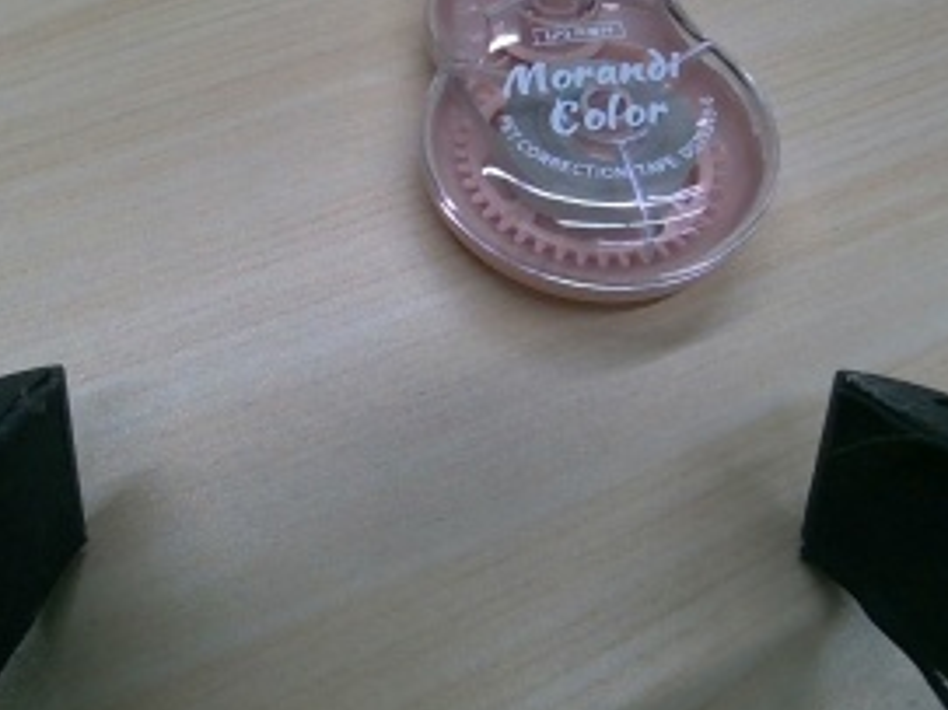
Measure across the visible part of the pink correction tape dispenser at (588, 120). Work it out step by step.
Physical span ≈ 5.1 cm
Opposite edges: (428, 120), (771, 120)
Span in the image = 771 - 428 = 343 px
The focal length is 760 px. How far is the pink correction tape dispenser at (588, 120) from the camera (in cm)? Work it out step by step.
Depth = focal length × physical span / span in the image = 760 × 5.1 / 343 = 11.3 cm
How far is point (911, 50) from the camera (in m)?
0.134
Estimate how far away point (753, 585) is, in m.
0.094
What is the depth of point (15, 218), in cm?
11.8
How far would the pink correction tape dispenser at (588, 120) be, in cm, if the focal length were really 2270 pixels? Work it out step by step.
Depth = focal length × physical span / span in the image = 2270 × 5.1 / 343 = 33.8 cm
